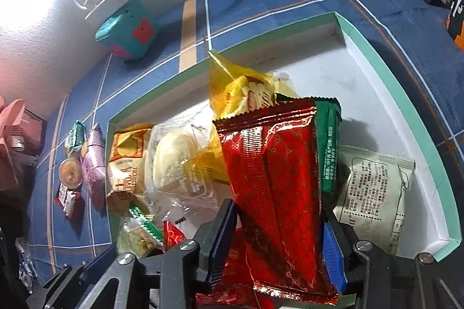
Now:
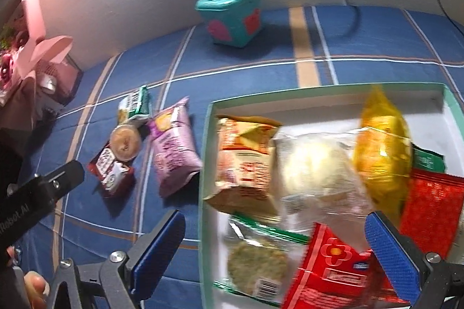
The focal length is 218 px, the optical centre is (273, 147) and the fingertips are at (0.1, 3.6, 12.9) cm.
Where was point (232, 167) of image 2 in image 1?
[112, 176]
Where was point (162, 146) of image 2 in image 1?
[85, 169]
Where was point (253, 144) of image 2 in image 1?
[129, 151]
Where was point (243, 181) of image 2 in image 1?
[117, 187]
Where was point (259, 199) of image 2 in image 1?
[133, 200]
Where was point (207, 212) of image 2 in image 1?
[115, 217]
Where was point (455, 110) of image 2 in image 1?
[355, 38]
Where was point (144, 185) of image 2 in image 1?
[88, 204]
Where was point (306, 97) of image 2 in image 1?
[176, 86]
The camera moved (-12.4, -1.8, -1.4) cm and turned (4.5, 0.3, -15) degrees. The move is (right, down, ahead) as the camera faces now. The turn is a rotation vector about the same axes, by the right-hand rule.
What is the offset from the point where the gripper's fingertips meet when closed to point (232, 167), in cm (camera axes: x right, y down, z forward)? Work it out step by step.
Match in image 1: (112, 176)
Lens distortion: too large to triangulate
Depth ≈ 17.9 cm
Right of the camera = (x − centre x) × depth / focal length = (232 − 273) × 17.9 / 218 = -3.4 cm
Down from the camera = (y − centre y) × depth / focal length = (167 − 147) × 17.9 / 218 = 1.6 cm
From the fingertips = (right, down, depth) − fingertips = (-3.4, 1.6, 17.9) − (0.1, 3.6, 12.9) = (-3.5, -2.0, 5.0) cm
Would the fingertips close on that exact spot? no
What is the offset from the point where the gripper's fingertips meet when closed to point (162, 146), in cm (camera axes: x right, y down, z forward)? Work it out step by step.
Match in image 1: (85, 169)
Lens distortion: too large to triangulate
Depth ≈ 21.3 cm
Right of the camera ≈ -11.9 cm
Down from the camera ≈ 0.0 cm
From the fingertips = (right, down, depth) − fingertips = (-11.9, 0.0, 21.3) − (0.1, 3.6, 12.9) = (-12.0, -3.6, 8.4) cm
Would the fingertips close on that exact spot? no
